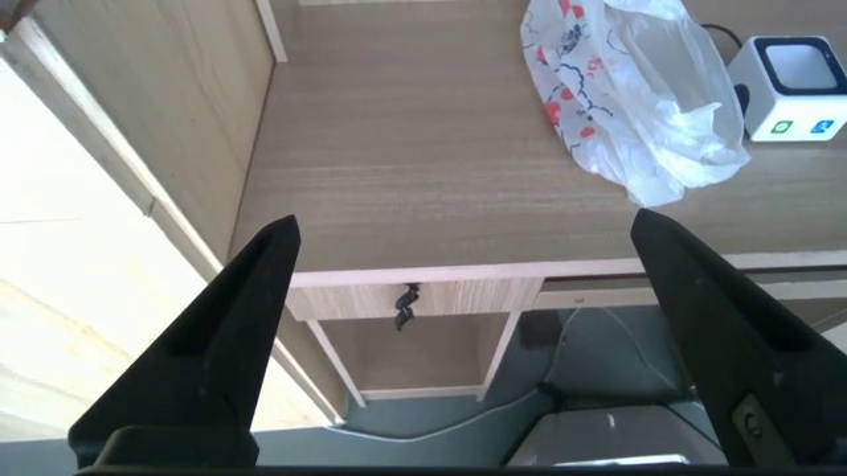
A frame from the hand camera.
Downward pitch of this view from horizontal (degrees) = 56
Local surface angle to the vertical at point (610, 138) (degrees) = 14
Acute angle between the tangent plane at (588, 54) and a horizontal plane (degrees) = 83
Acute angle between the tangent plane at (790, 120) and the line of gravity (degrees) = 9
